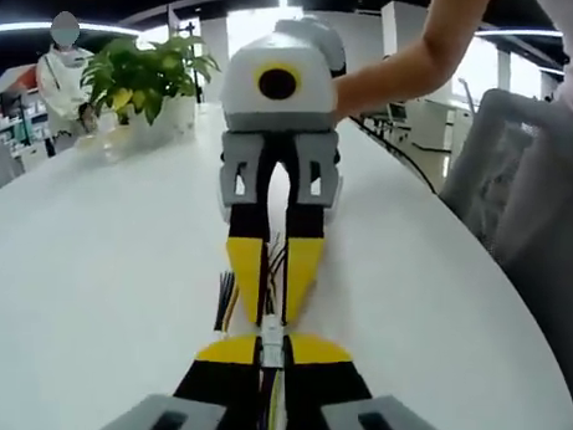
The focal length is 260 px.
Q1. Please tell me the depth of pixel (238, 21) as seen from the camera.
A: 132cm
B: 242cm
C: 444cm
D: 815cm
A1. C

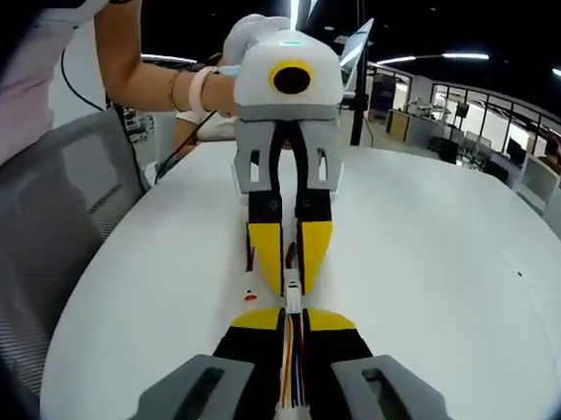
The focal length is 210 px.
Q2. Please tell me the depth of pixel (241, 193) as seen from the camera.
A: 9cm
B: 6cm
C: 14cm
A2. C

